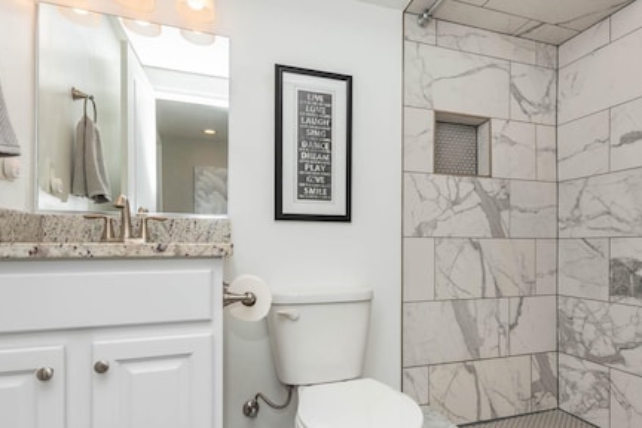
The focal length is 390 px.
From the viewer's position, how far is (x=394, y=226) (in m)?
1.79

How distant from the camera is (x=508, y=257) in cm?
191

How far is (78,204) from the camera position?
1544 millimetres

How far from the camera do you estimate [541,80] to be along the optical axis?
80.3 inches

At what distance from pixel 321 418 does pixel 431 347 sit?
0.86m

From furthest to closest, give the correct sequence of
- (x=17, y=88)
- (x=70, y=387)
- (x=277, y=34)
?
1. (x=277, y=34)
2. (x=17, y=88)
3. (x=70, y=387)

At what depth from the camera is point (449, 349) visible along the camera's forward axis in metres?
1.80

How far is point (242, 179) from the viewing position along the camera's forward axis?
1.65 meters

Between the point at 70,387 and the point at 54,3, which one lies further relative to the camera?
the point at 54,3

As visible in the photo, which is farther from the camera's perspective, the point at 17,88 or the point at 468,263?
the point at 468,263

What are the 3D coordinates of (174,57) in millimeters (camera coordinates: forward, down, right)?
(1646, -616, -571)

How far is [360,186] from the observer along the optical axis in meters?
1.77

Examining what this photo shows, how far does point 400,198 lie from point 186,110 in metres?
0.98

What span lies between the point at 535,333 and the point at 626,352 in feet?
1.29

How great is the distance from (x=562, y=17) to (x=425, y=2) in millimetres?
679

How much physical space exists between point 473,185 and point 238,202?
3.67 feet

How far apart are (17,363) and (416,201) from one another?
150cm

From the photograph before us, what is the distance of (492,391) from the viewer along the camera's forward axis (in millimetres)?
1829

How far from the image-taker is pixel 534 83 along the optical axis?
2.02 metres

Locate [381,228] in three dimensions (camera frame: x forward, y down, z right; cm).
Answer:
(177, 7, 28)

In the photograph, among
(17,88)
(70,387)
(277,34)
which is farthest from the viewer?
(277,34)

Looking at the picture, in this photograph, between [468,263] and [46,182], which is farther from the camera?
[468,263]

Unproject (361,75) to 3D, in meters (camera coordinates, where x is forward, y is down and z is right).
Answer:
(1.80, -0.62, 0.19)
